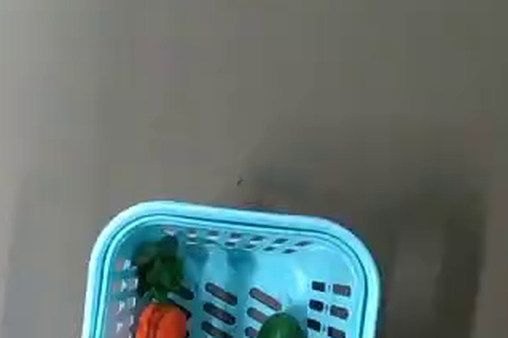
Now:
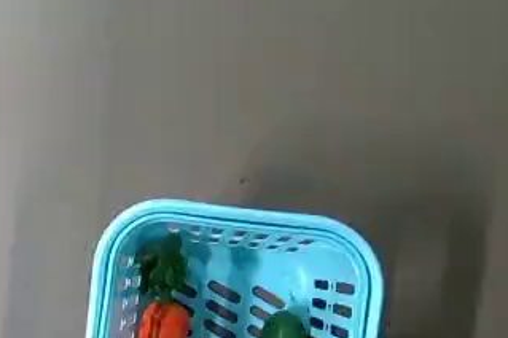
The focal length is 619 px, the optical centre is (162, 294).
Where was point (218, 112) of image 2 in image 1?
[215, 114]
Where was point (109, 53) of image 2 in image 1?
[105, 55]
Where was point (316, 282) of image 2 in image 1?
[313, 284]
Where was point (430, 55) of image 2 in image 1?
[427, 56]
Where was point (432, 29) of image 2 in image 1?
[428, 30]
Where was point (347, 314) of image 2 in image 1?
[344, 316]
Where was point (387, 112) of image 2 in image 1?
[384, 113]
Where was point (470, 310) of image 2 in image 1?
[468, 311]
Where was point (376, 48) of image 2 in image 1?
[372, 50]
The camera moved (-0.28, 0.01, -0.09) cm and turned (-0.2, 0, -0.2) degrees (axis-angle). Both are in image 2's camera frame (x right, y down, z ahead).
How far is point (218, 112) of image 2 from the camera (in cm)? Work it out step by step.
Match in image 1: (215, 114)
Lens distortion: small
With the camera's turn undone = (215, 114) rotated by (0.2, 0, 0.2) degrees = (216, 112)
Shift in x = 216 - 218 = -2 px, too small to triangulate
Estimated depth ≈ 56.8 cm
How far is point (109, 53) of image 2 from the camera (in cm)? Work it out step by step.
Match in image 1: (105, 55)
Lens distortion: small
With the camera's turn undone = (105, 55) rotated by (0.2, 0, 0.2) degrees = (106, 52)
Shift in x = 106 - 109 = -3 px, too small to triangulate
Estimated depth ≈ 57.1 cm
